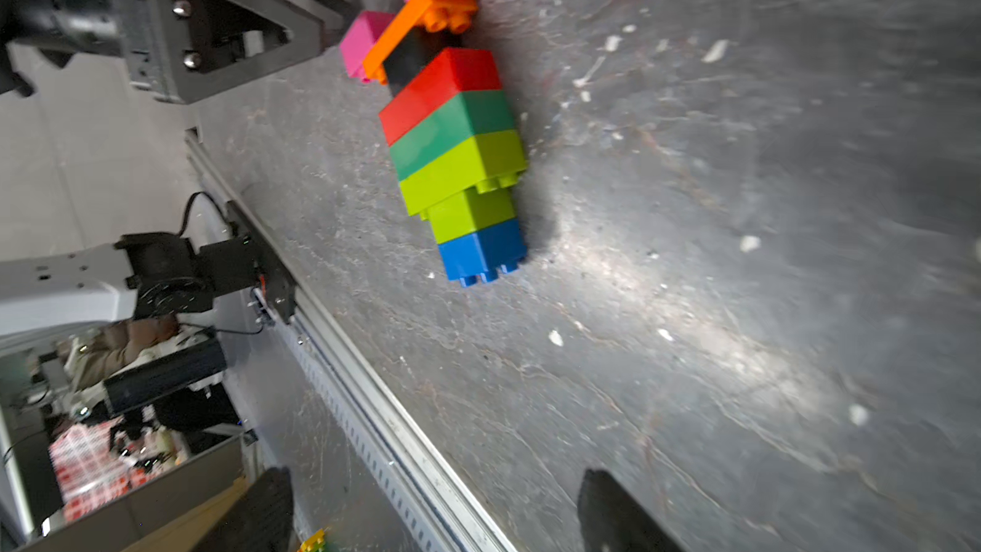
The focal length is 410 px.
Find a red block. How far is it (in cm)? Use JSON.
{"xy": [461, 69], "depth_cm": 19.1}
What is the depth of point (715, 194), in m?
0.15
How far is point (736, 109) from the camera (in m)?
0.14
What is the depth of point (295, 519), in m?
0.82
